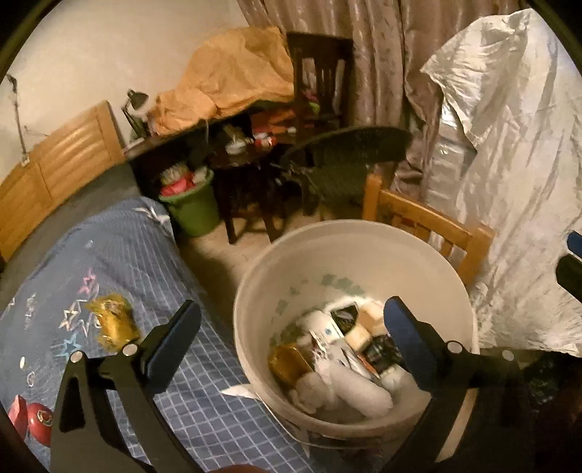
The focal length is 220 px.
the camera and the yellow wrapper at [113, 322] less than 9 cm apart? no
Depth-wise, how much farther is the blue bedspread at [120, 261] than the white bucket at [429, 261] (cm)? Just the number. 9.9
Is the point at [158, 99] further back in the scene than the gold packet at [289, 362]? yes
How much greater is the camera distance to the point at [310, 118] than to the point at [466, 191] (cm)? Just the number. 68.5
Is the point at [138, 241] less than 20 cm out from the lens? no
